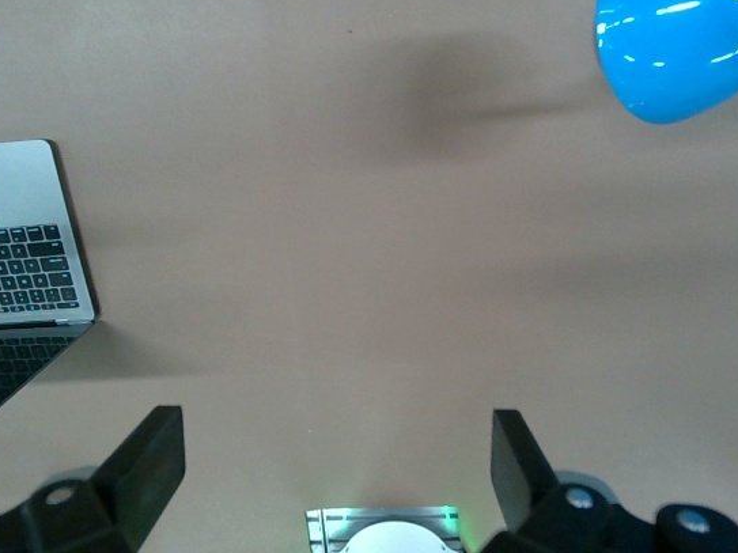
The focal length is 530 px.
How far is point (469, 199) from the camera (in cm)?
55.7
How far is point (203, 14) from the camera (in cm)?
51.3
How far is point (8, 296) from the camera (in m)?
0.600
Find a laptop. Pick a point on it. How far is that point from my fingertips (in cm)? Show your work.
Where the fingertips would meet: pixel (342, 420), depth ≈ 16.4 cm
Laptop: pixel (15, 295), depth ≈ 59.9 cm
Ahead = object depth - fingertip depth = 59.9 - 16.4 = 43.5 cm
Right of the fingertips ≈ -40.5 cm
Down from the fingertips ≈ 1.7 cm
Total distance = √(ahead² + right² + down²) = √(43.5² + (-40.5)² + 1.7²) = 59.5 cm
